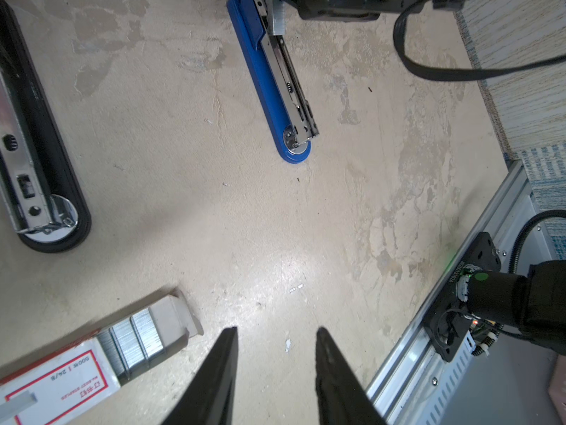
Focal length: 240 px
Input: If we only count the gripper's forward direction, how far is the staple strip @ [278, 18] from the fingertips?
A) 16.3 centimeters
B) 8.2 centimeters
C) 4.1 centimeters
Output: A
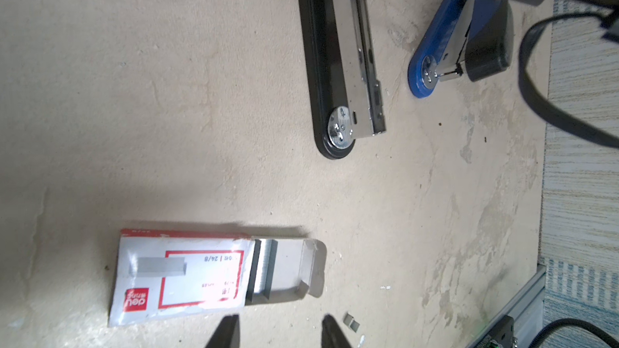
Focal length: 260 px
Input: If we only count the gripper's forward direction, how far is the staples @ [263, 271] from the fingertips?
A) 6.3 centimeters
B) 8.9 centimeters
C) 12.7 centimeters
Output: A
